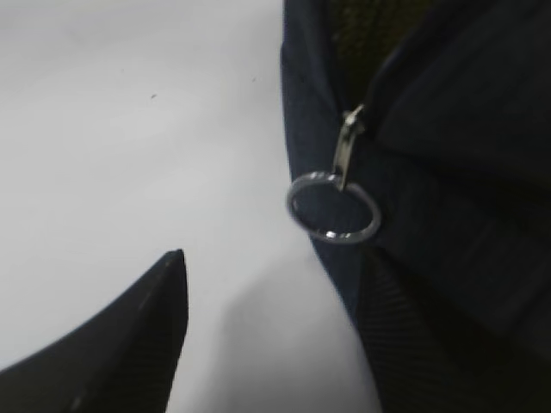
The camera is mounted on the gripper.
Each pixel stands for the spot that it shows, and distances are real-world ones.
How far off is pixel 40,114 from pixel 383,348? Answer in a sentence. The vector from pixel 383,348 to pixel 40,114 has a length of 26.0 cm.
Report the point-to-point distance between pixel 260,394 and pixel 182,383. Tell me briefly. The 3D distance between pixel 260,394 and pixel 182,383 comes to 3.1 cm.
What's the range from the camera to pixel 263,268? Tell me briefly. The depth of pixel 263,268 is 19.8 cm.
